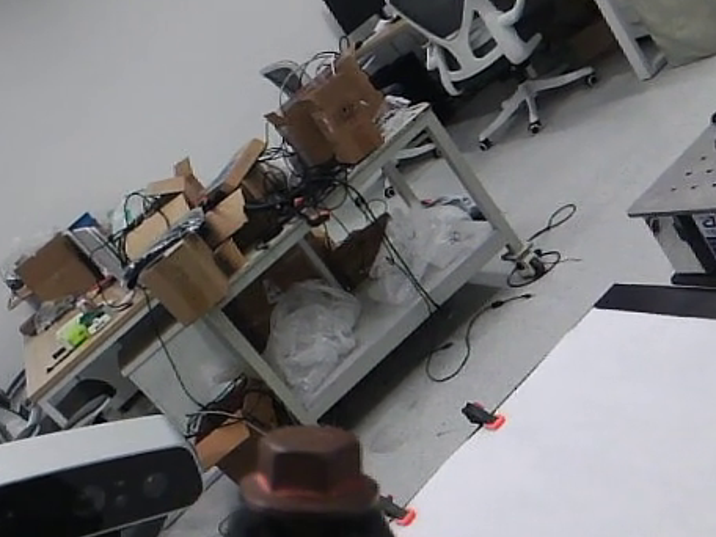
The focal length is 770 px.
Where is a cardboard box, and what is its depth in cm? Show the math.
Location: (186, 280)
Endpoints: (165, 253), (209, 308)
Size in the image = sqrt((209 - 165)^2 + (308 - 253)^2) = 70 px
True size: about 22.2 cm
Distance from the camera = focal length * true size / size in the image = 770 * 22.2 / 70 = 244.2 cm
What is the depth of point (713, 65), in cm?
333.5
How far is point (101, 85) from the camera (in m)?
4.524
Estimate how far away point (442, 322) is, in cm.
298.1
